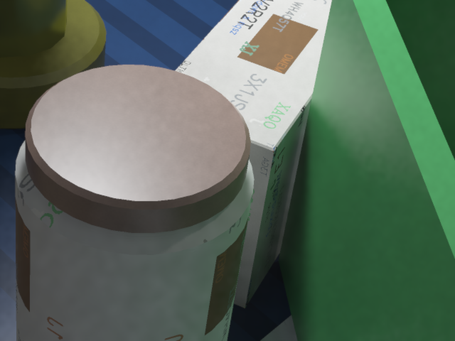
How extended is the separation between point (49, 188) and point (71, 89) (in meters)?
0.05

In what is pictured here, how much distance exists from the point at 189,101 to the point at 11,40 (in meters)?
0.21

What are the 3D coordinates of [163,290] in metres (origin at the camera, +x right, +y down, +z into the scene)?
(-0.023, 0.042, 0.410)

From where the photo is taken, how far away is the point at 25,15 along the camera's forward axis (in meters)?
0.60

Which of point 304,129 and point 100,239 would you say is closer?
point 100,239

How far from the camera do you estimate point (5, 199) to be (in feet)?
1.93

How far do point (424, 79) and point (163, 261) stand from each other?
6.23 inches

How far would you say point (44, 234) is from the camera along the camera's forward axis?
405 mm

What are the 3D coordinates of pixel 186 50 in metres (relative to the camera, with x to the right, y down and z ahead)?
(-0.025, -0.073, 0.703)

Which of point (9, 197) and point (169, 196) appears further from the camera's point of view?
point (9, 197)

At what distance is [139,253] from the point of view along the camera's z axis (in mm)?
396

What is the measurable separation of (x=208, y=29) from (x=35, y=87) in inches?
5.94

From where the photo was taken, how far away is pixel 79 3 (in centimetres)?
66.6

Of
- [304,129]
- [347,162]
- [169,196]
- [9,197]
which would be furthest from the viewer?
[9,197]

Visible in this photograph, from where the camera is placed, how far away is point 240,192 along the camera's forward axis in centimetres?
42.0

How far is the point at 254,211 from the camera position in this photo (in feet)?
1.67

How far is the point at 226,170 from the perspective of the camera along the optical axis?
40.4 centimetres
